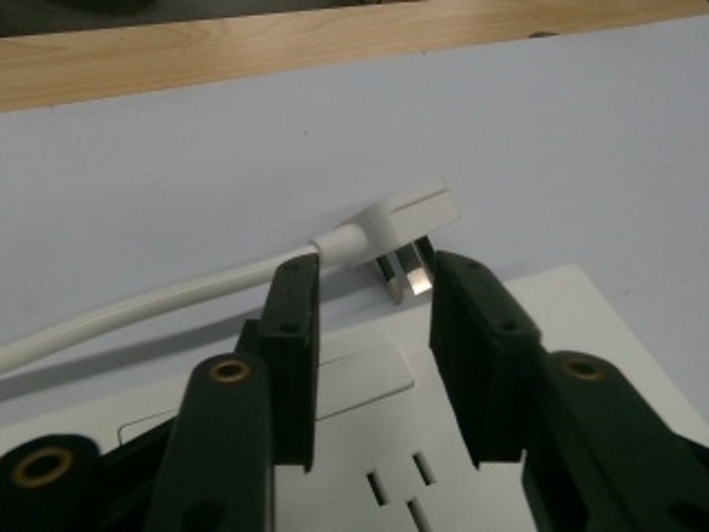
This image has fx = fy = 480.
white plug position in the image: column 402, row 220
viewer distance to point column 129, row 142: 19.8 centimetres.
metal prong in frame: YES.
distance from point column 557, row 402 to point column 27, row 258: 16.7 centimetres.
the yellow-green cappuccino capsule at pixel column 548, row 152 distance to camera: No yellow-green cappuccino capsule visible.
